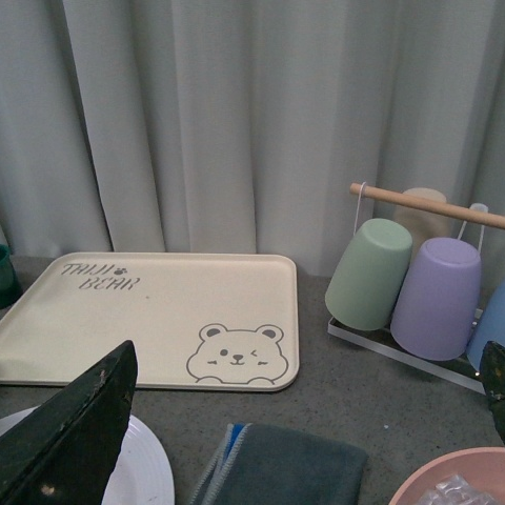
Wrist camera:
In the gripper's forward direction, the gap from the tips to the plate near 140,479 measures 0.128 m.
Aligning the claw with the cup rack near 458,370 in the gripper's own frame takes 0.200 m to the right and 0.263 m down.
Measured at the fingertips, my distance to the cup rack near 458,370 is 0.417 m.
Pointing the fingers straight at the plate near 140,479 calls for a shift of 0.111 m to the left and 0.259 m down.
